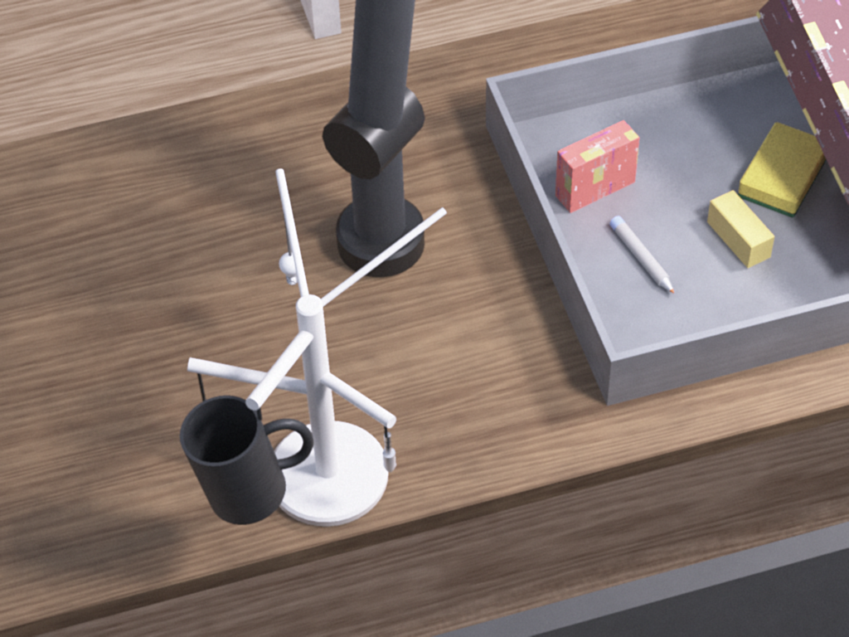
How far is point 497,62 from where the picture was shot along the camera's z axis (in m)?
2.220

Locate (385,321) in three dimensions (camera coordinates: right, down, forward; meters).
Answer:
(-0.041, 0.003, 1.996)

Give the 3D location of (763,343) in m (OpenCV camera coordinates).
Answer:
(0.337, 0.025, 1.919)

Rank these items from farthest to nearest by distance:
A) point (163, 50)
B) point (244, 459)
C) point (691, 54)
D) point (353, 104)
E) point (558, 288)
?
point (163, 50)
point (691, 54)
point (558, 288)
point (353, 104)
point (244, 459)

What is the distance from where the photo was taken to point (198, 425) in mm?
1670

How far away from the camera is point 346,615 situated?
259.4cm

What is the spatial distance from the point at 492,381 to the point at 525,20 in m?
1.456

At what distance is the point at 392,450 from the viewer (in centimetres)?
175.0

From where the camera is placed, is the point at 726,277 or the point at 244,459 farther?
the point at 726,277

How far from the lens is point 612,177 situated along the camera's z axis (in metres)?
2.069

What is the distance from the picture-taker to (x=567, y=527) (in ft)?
8.762

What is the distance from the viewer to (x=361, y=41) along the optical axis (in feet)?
5.834

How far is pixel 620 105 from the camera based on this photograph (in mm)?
2170

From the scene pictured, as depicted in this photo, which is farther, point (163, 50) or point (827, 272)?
point (163, 50)

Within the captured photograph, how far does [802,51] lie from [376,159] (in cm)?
44.6

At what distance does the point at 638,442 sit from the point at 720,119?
44.6cm

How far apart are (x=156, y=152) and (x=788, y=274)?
2.315 ft
